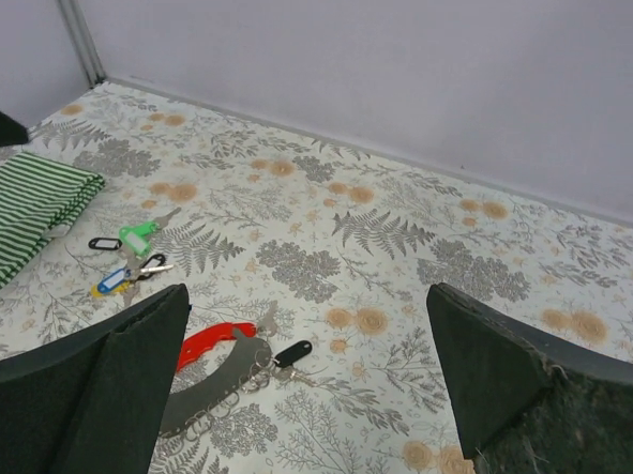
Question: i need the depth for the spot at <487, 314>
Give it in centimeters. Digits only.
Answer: 11.3

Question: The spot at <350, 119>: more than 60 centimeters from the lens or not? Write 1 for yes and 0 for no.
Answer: 1

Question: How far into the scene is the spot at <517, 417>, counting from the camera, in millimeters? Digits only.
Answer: 87

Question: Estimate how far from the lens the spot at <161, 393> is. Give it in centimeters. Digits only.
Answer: 12.2

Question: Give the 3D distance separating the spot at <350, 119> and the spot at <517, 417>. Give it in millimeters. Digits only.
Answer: 733

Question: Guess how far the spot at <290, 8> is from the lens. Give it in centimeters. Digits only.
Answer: 67.2

